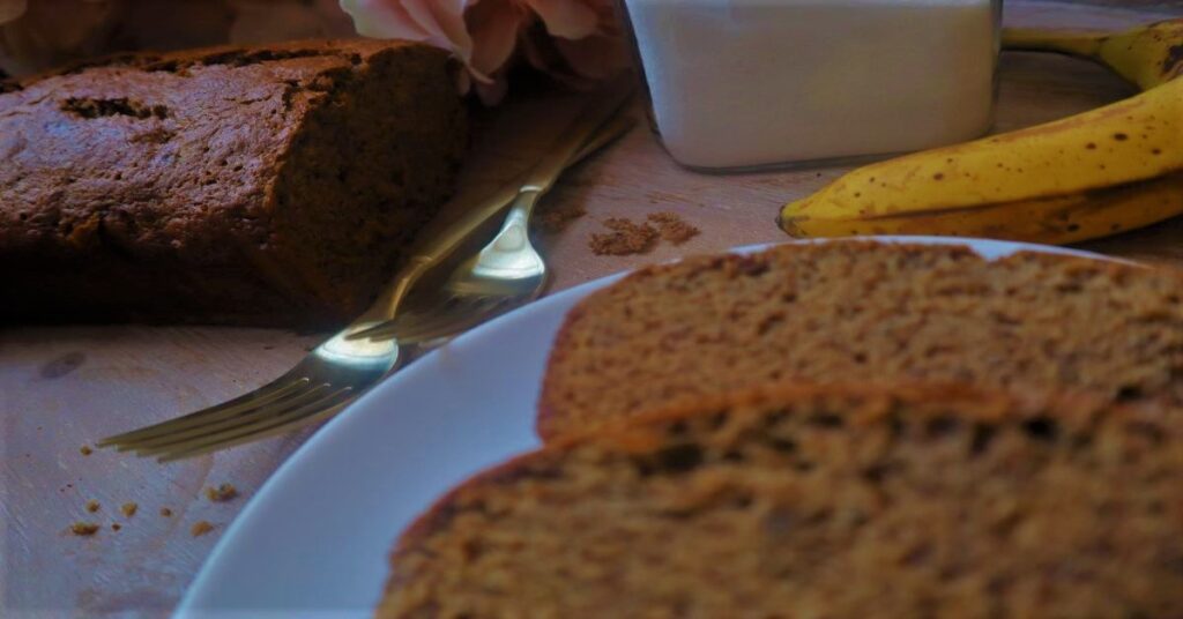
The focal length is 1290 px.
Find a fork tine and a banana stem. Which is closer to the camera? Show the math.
Fork tine: at (209, 414), depth ≈ 29.3 cm
Banana stem: at (1054, 40), depth ≈ 38.3 cm
Compare the depths: 29.3 < 38.3
Closer: fork tine
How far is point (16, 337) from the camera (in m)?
0.362
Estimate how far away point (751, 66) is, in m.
0.337
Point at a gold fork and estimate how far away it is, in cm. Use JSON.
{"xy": [346, 349], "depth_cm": 31.2}
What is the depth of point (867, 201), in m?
0.302
